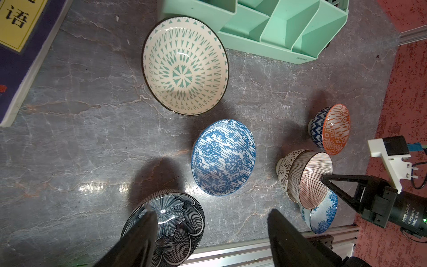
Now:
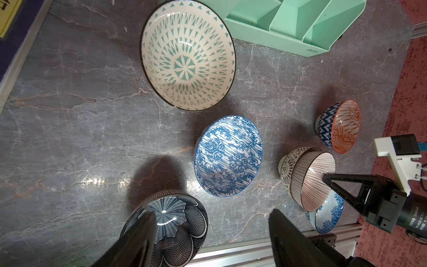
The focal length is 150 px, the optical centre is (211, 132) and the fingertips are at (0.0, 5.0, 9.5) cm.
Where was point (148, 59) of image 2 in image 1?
[148, 69]
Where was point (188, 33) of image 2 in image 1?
[185, 45]
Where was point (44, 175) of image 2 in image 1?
[51, 176]
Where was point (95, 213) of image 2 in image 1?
[97, 212]
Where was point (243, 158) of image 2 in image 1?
[238, 159]
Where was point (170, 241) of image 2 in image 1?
[169, 239]
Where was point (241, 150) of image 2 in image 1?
[236, 152]
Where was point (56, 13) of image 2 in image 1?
[67, 29]
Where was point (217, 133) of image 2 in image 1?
[213, 136]
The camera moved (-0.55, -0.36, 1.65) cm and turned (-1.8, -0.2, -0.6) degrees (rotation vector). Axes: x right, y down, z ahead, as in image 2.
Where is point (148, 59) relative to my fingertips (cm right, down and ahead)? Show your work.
In image 1: (148, 69)
Lens distortion: small
Without the rotation = (148, 69) rotated by (1.8, 0.2, 0.6) degrees = (148, 63)
Shift in y = 63 - 59 = 4 px, too small to triangulate
Estimated depth ~ 16.5 cm
Right of the camera ~ -7.0 cm
Down from the camera ~ -7.5 cm
Offset = (right, down, depth) - fingertips = (-7.0, -7.5, 16.5) - (0.0, 5.0, 9.5) = (-7.0, -12.5, 7.0) cm
Between the fingers? no
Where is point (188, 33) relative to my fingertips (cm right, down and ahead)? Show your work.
In image 1: (185, 45)
Lens distortion: small
Without the rotation = (185, 45) rotated by (1.8, 0.2, 0.6) degrees = (186, 38)
Shift in y = 38 - 33 = 5 px, too small to triangulate
Estimated depth ~ 20.6 cm
Right of the camera ~ -3.2 cm
Down from the camera ~ -12.7 cm
Offset = (right, down, depth) - fingertips = (-3.2, -12.7, 20.6) - (0.0, 5.0, 9.5) = (-3.2, -17.7, 11.1) cm
Between the fingers? no
